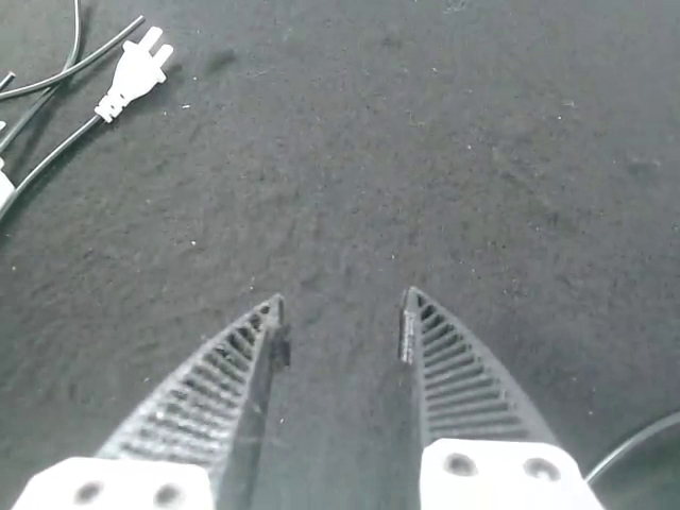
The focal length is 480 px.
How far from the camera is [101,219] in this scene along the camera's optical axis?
8.29 inches

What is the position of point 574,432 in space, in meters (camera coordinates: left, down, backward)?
(-0.079, 0.061, -0.159)

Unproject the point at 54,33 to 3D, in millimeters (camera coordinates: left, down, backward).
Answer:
(157, -121, -271)

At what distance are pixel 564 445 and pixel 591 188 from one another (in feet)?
0.35

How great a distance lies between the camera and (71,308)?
191mm

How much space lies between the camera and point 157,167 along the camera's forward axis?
223 mm

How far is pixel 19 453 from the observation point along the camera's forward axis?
6.55 inches

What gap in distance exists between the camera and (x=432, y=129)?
0.23 meters

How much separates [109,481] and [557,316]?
0.16 meters

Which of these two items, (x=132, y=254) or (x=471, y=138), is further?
(x=471, y=138)

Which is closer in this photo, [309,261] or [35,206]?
[309,261]

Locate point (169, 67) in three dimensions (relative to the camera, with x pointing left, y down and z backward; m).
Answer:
(0.087, -0.095, -0.255)

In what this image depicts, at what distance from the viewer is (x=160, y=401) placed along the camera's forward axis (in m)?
0.09

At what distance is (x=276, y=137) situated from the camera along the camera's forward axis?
8.98 inches

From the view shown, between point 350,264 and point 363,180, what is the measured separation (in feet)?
0.14

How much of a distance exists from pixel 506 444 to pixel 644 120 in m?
0.20

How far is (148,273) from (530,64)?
8.19 inches

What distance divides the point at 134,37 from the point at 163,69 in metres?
0.03

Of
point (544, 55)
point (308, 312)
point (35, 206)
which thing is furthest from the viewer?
point (544, 55)

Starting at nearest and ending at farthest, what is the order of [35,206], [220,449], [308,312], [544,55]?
[220,449]
[308,312]
[35,206]
[544,55]

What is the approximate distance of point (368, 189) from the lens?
8.30 inches

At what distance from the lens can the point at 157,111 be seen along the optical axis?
24.0cm

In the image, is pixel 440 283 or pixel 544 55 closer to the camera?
pixel 440 283
